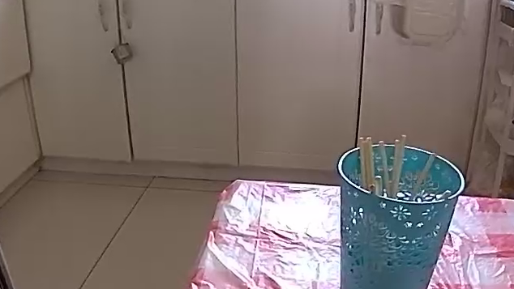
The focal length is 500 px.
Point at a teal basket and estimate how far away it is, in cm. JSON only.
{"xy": [391, 239], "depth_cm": 47.1}
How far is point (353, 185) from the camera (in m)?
0.47
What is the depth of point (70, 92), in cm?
158.6
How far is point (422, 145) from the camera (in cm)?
148.5
